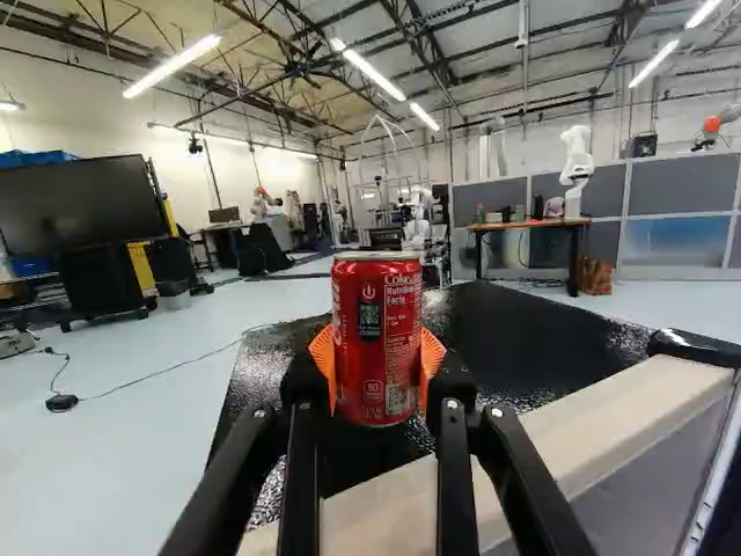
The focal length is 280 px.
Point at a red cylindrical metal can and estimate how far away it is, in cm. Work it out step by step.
Position in the image: (376, 286)
Endpoints: (376, 253), (376, 425)
Apparent size = 425 − 253 = 172 px
Real size ≈ 10.6 cm
Distance = focal length × real size ÷ apparent size = 280 × 10.6 ÷ 172 = 17.3 cm
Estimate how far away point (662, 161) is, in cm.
258.0
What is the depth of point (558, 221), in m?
2.624
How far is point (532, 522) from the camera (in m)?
0.087
